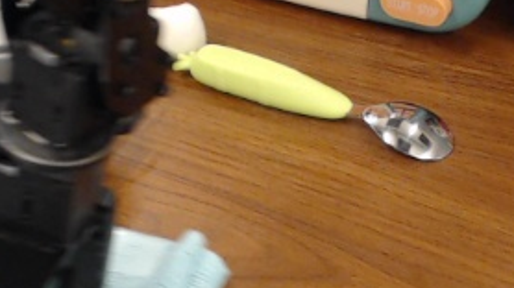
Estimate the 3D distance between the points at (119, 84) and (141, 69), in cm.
1.1
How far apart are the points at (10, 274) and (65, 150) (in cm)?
5.0
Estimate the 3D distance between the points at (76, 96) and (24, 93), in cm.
2.2
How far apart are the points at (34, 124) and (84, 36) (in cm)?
3.5
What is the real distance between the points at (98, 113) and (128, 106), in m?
0.010
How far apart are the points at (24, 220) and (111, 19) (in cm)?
9.3
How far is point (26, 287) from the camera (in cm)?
38.4
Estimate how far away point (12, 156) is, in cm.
37.5
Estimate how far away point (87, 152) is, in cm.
37.2
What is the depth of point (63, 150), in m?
0.370
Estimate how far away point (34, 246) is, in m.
0.398
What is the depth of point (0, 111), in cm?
37.7
